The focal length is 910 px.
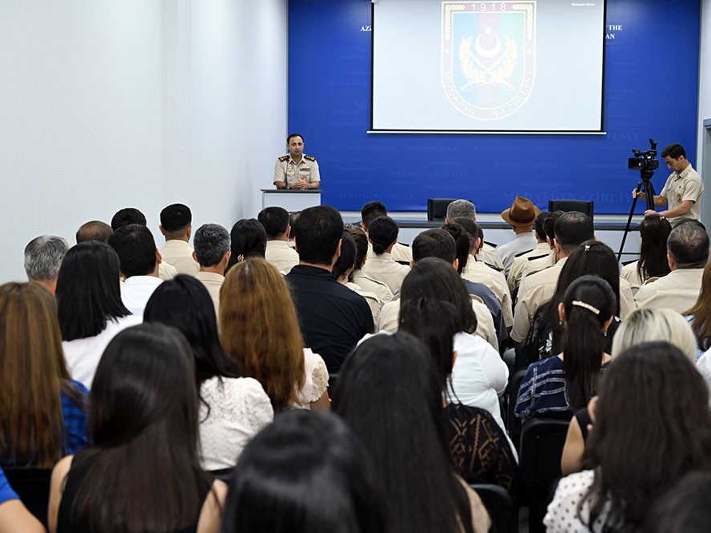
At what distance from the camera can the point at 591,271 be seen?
11.8ft

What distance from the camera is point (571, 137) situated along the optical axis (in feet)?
38.5

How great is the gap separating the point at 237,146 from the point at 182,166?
2113 mm

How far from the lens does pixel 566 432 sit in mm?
2601

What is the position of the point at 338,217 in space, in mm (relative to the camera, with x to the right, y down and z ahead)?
(-72, -211, 3919)

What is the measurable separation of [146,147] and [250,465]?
22.1 ft

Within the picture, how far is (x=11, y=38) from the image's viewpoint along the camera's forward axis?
199 inches

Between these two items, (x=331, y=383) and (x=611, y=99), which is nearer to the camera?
(x=331, y=383)

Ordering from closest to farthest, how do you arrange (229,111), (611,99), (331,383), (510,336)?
(331,383)
(510,336)
(229,111)
(611,99)

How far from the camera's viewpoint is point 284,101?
1221 centimetres

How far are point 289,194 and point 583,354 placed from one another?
7.45 m

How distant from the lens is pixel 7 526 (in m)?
1.65

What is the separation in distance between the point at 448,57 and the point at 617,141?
8.06 feet

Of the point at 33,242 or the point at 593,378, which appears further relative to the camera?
the point at 33,242

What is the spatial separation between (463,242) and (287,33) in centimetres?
824

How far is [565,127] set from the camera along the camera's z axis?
11691mm

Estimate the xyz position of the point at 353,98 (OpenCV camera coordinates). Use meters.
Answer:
(-0.03, -2.23, 12.07)

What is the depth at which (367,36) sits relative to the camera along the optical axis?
12.0m

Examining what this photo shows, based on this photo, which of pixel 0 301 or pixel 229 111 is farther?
pixel 229 111

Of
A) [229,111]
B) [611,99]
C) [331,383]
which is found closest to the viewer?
[331,383]

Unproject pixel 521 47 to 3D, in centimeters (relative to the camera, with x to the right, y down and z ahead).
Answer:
(212, -280, 1156)

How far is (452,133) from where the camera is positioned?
11858mm

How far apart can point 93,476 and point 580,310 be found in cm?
155
